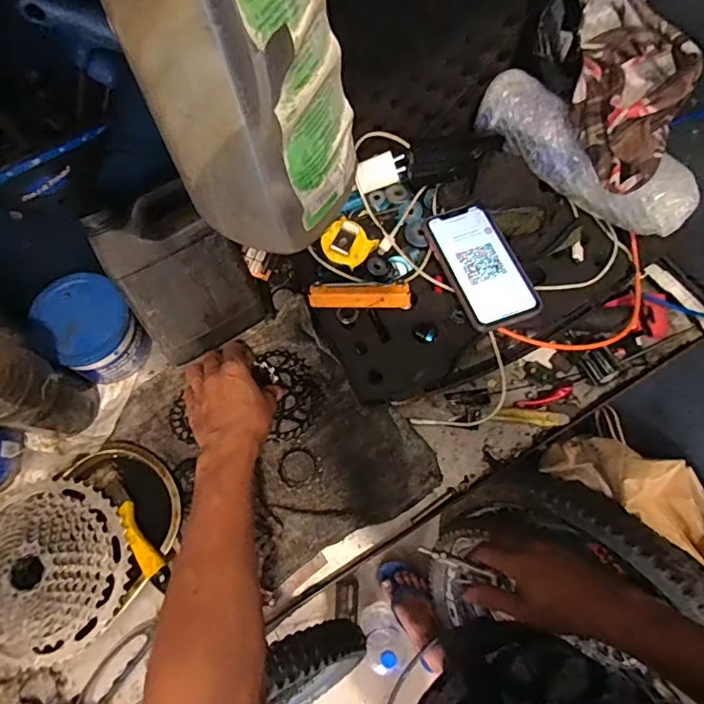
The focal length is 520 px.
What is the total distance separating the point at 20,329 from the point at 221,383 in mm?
232

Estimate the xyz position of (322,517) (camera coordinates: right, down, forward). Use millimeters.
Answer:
(-33, 177, 551)

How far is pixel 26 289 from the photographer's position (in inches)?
20.78

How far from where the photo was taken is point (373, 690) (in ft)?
4.148

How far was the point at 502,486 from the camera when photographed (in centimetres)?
100.6

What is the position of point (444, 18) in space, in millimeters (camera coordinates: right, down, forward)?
(93, -339, 529)

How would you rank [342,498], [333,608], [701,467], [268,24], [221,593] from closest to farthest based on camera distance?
[268,24] < [221,593] < [342,498] < [701,467] < [333,608]

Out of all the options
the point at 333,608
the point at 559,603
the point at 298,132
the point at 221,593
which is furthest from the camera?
the point at 333,608

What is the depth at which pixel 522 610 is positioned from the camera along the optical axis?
51.7cm

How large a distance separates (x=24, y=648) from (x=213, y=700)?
12.60 inches

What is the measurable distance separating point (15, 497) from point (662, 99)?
776mm

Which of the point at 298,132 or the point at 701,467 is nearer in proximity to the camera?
the point at 298,132

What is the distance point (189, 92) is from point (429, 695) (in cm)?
63.3

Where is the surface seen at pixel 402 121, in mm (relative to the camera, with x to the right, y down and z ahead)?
(59, -272, 611)

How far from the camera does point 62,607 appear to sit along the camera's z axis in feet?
1.639

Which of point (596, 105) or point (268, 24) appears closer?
point (268, 24)

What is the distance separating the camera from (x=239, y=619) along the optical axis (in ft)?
1.157

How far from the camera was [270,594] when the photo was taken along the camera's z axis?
0.535 meters

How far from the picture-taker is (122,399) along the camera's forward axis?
609mm

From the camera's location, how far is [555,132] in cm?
56.2

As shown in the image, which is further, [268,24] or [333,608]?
[333,608]

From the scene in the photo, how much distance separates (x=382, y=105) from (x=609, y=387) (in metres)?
0.410

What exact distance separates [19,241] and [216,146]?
16.17 inches
